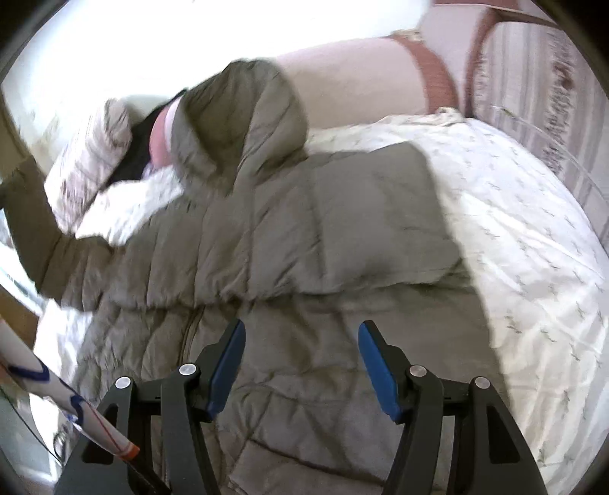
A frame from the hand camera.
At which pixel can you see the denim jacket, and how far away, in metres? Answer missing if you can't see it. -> missing
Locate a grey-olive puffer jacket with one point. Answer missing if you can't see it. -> (304, 228)
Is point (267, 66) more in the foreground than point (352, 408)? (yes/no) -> No.
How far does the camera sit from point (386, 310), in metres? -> Around 0.16 meters.
